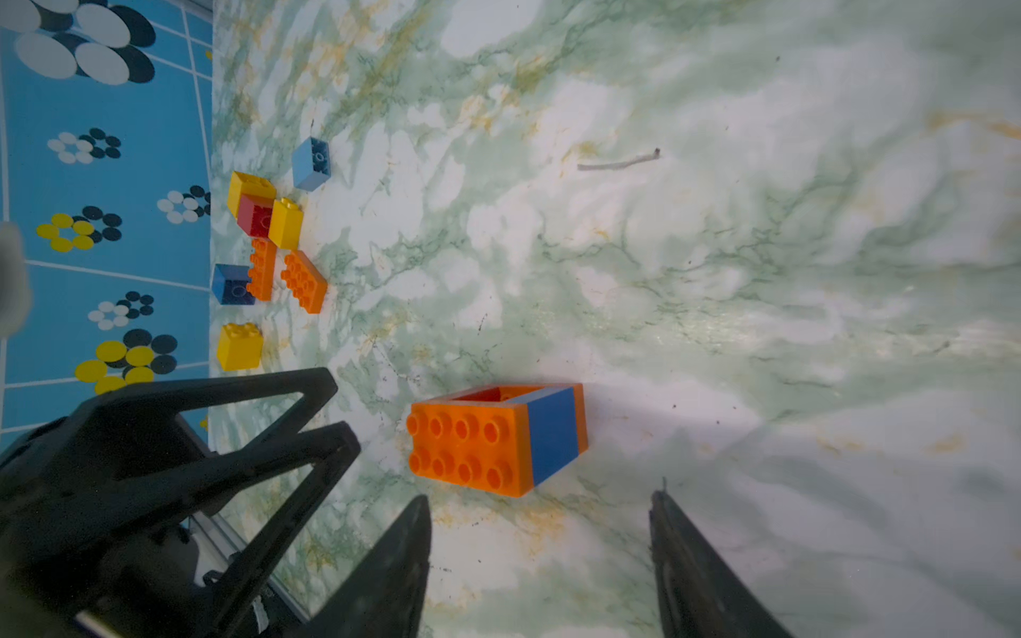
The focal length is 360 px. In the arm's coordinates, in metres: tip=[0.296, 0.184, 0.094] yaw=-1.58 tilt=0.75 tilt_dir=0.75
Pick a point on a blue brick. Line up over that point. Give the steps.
Blue brick: pixel (553, 436)
Where the gripper would land: (641, 440)
Gap right in the picture ~ -0.029 m
Gap up in the picture ~ 0.004 m
Picture right, in the arm's axes = (cos(yaw), sin(yaw)) = (cos(-1.58), sin(-1.58)) = (-0.009, -1.000)
Picture up, in the arm's axes = (-sin(yaw), cos(yaw)) = (1.000, -0.009)
Move = gap right * picture right + gap up * picture up = -0.029 * (-0.009, -1.000) + 0.004 * (1.000, -0.009) = (0.004, 0.029) m
New position = tip + move = (0.296, 0.184) + (0.004, 0.029) = (0.300, 0.213) m
Length of the move = sqrt(0.004**2 + 0.029**2) = 0.029 m
Lined up already (within 0.02 m)? 0.029 >= 0.02, so no
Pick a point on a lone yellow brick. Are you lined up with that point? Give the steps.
Lone yellow brick: pixel (240, 346)
Where the gripper would land: (641, 440)
Gap right in the picture ~ -0.425 m
Gap up in the picture ~ 0.030 m
Picture right, in the arm's axes = (cos(yaw), sin(yaw)) = (cos(-1.58), sin(-1.58)) = (-0.009, -1.000)
Picture up, in the arm's axes = (-sin(yaw), cos(yaw)) = (1.000, -0.009)
Move = gap right * picture right + gap up * picture up = -0.425 * (-0.009, -1.000) + 0.030 * (1.000, -0.009) = (0.034, 0.425) m
New position = tip + move = (0.296, 0.184) + (0.034, 0.425) = (0.330, 0.609) m
Length of the move = sqrt(0.034**2 + 0.425**2) = 0.426 m
Lined up (within 0.02 m)? 0.426 >= 0.02, so no
